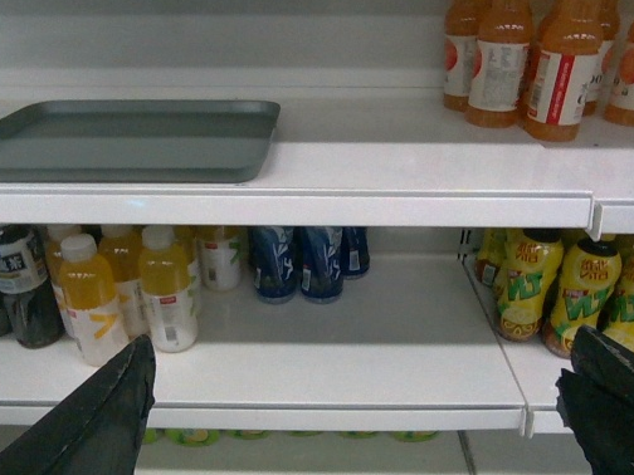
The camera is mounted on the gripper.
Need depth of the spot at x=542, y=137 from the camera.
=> Approximately 62.9 cm
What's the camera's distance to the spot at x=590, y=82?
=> Approximately 60.2 cm
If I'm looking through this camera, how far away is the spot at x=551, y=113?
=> Approximately 61.3 cm
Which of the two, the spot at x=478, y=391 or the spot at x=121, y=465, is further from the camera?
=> The spot at x=478, y=391
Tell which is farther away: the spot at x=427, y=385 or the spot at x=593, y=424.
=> The spot at x=427, y=385
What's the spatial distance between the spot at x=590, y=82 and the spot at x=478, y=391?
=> Approximately 41.0 cm
